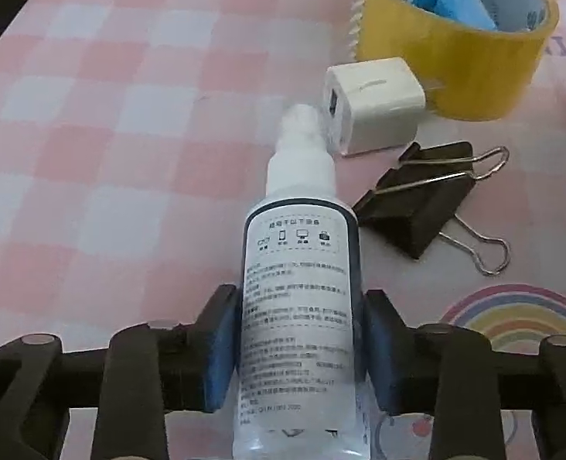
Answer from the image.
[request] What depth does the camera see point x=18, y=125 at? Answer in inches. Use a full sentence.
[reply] The distance between the lens and point x=18, y=125 is 8.3 inches.
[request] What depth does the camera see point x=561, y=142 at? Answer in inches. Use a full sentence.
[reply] The distance between the lens and point x=561, y=142 is 8.8 inches.
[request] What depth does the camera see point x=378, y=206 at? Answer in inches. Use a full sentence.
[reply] The distance between the lens and point x=378, y=206 is 7.4 inches.
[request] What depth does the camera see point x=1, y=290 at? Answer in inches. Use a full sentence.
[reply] The distance between the lens and point x=1, y=290 is 6.8 inches.
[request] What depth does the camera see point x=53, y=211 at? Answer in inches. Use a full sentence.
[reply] The distance between the lens and point x=53, y=211 is 7.5 inches.
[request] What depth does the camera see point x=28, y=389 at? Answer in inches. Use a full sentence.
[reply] The distance between the lens and point x=28, y=389 is 3.1 inches.
